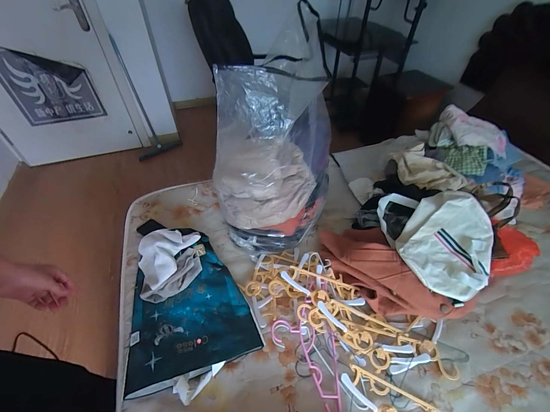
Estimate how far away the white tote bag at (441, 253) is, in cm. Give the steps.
Edges: (382, 232), (493, 232)
Physical size ≈ 35.2 cm
Size in the image = 493 - 382 = 111 px
Focal length ≈ 270 px
Depth = focal length * physical size / size in the image = 270 * 35.2 / 111 = 85.6 cm
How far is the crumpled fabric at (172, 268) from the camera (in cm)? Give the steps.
Edges: (163, 228), (163, 301)
Physical size ≈ 23.9 cm
Size in the image = 301 - 228 = 73 px
Depth = focal length * physical size / size in the image = 270 * 23.9 / 73 = 88.4 cm
